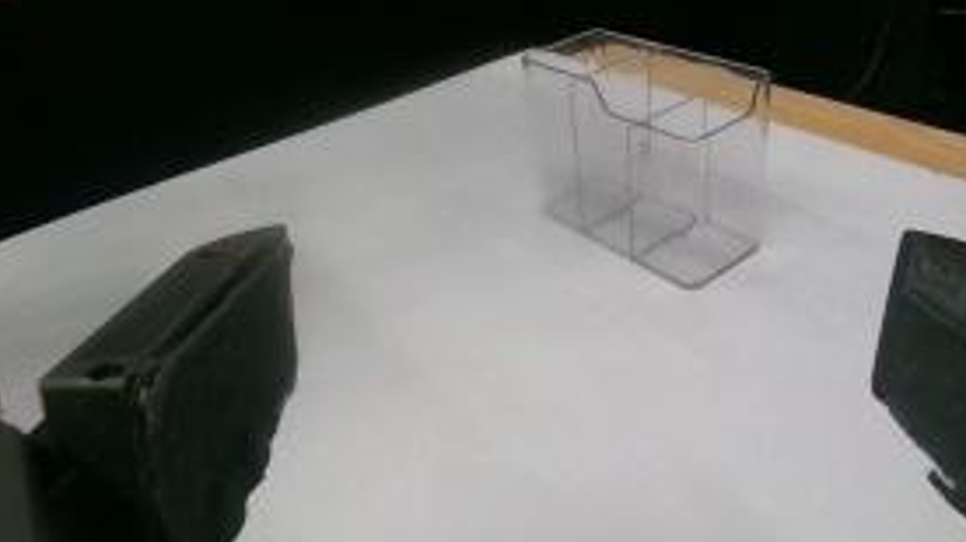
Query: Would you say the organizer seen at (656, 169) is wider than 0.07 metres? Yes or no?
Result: Yes
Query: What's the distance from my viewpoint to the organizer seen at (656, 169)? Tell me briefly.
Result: Measured from the camera, the organizer seen at (656, 169) is 0.374 metres away.
